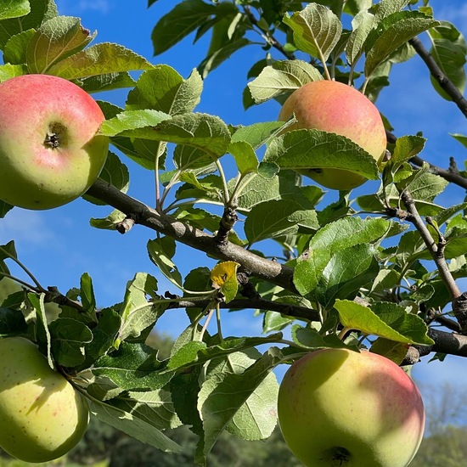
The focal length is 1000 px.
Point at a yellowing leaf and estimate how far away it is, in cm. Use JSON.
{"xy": [226, 278], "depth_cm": 63.3}
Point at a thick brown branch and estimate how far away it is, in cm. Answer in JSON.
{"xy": [193, 236], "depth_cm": 64.5}
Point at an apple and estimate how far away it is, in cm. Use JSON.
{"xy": [339, 121], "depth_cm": 69.9}
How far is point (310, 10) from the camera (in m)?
0.747
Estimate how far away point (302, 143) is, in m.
0.619
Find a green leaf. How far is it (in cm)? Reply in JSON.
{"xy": [215, 351], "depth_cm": 58.0}
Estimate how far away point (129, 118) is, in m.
0.564
